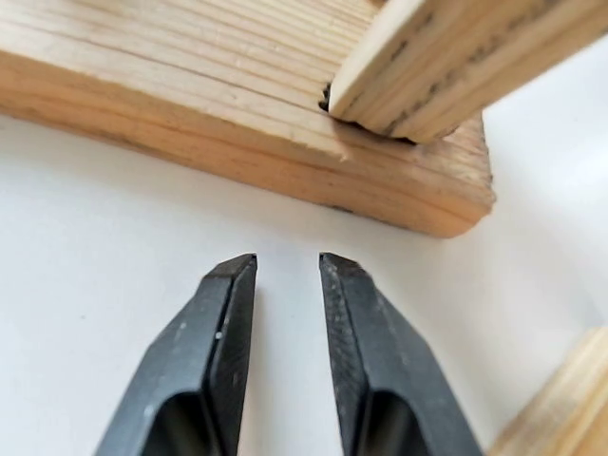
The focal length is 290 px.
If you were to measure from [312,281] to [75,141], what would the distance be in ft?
0.31

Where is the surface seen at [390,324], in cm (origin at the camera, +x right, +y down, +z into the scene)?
(2.1, 1.8, 6.4)

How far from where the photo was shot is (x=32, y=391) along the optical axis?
0.07 m

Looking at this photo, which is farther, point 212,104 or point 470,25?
point 212,104

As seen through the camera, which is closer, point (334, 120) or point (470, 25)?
point (470, 25)

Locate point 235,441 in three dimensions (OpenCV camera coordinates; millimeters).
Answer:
(-14, 44, 65)

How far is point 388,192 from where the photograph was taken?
0.344ft

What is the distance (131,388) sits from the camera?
56 mm

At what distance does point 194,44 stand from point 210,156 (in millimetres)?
34

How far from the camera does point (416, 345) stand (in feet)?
0.20

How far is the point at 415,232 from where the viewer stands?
0.410 feet

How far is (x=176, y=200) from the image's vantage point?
0.10 metres

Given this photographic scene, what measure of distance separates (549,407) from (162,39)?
0.18 m

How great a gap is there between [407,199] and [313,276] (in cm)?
4.5

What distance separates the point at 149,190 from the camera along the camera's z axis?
99mm

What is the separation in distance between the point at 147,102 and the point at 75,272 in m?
0.05

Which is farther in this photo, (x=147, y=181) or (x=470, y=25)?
(x=147, y=181)

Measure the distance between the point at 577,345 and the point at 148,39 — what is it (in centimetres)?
20.1

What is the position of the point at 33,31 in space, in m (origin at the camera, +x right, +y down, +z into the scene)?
(-0.073, -0.059, 0.077)

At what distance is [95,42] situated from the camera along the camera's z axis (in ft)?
0.27

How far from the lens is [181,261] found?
0.307 feet
